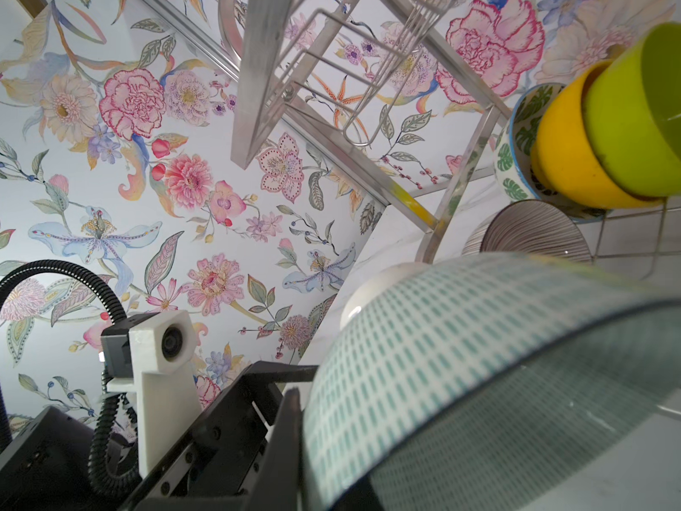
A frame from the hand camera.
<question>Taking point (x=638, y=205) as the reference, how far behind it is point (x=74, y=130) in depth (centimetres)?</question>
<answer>35.5</answer>
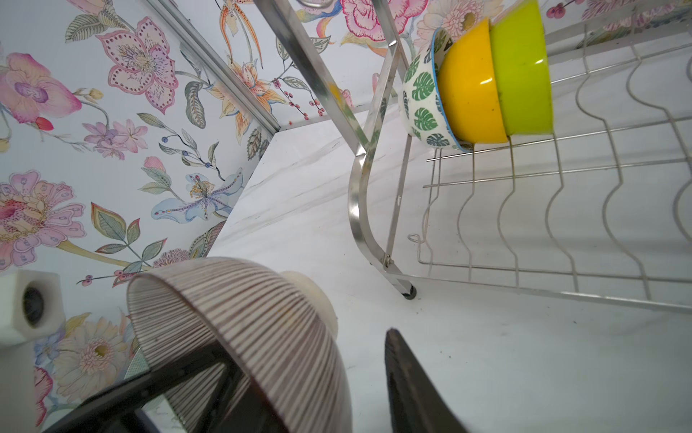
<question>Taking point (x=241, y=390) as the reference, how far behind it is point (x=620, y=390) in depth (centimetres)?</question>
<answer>3.9</answer>
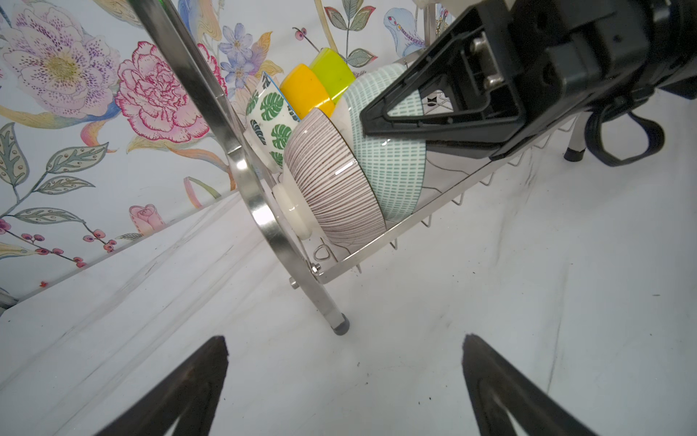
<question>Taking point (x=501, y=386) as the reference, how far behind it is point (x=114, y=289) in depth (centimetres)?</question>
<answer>28.0</answer>
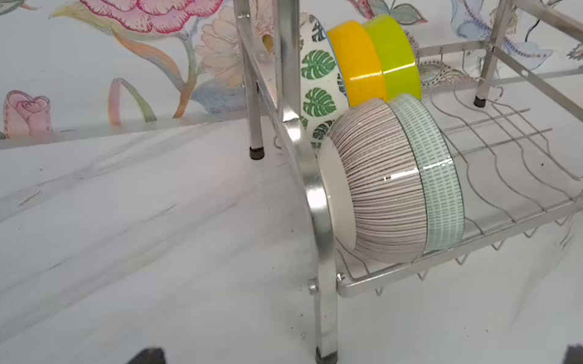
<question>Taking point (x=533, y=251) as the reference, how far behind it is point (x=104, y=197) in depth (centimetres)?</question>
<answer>8.3</answer>
